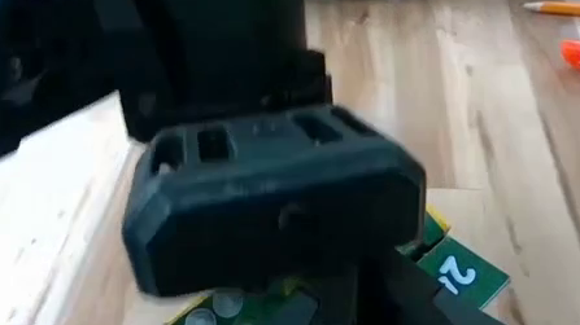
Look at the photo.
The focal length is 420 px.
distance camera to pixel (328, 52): 0.30 meters
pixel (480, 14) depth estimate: 0.31 meters
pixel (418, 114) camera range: 0.26 meters
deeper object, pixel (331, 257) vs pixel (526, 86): Pixel (526, 86)
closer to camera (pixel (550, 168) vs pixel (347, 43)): Pixel (550, 168)
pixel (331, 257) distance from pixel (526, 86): 0.24 meters
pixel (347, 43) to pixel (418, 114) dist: 0.08 meters
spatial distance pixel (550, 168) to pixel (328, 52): 0.16 meters
